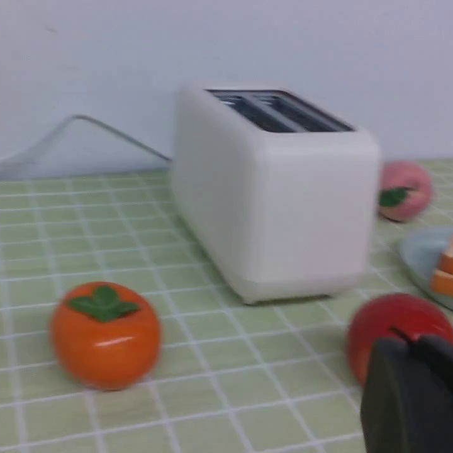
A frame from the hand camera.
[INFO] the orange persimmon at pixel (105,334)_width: 8 cm
